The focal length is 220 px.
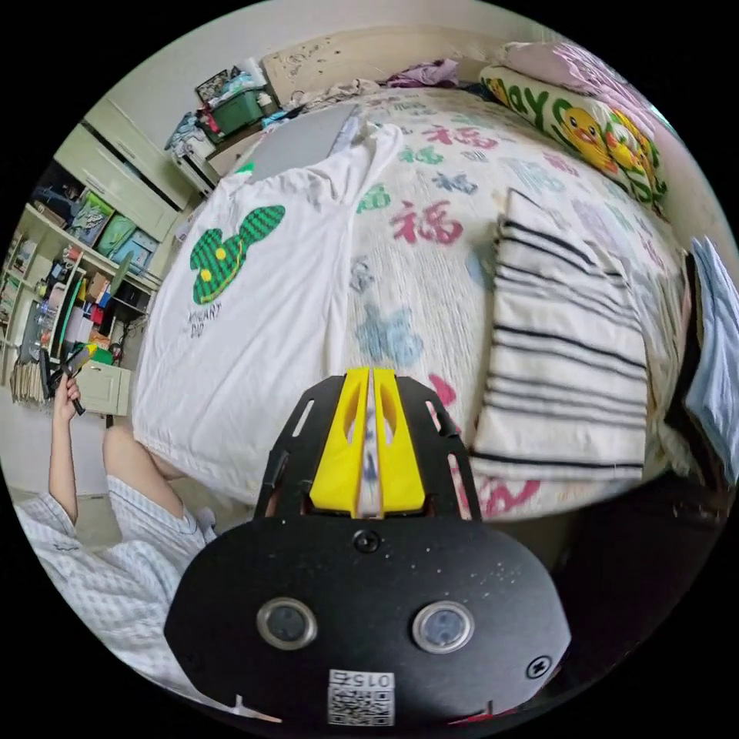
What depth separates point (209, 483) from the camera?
0.875 feet

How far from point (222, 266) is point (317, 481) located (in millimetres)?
478

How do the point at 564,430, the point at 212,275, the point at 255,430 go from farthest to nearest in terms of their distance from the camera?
the point at 212,275, the point at 255,430, the point at 564,430

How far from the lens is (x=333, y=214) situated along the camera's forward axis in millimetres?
313

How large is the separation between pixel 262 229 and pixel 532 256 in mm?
460

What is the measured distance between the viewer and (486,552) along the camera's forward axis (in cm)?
4.0

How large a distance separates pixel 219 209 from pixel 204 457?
647 millimetres

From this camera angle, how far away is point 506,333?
216mm

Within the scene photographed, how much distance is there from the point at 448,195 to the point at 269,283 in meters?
0.337

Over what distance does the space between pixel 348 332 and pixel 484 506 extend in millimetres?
264

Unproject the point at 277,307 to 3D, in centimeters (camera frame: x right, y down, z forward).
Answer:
(-14.0, -10.3, 29.2)

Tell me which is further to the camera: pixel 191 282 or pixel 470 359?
pixel 191 282

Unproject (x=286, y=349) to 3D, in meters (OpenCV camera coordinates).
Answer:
(-0.115, -0.037, 0.276)

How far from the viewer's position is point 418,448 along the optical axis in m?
0.075

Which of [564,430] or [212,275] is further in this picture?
[212,275]

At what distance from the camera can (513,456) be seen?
0.643ft

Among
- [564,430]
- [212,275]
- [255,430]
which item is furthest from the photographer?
[212,275]

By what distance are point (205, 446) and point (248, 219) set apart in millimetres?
466

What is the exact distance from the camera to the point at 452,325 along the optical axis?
0.800 ft

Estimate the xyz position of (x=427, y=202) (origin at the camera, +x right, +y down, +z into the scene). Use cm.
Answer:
(9.1, -29.2, 28.7)

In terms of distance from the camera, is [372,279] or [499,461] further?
[372,279]

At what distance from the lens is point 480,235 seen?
0.256 meters

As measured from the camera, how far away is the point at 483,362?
0.229 m
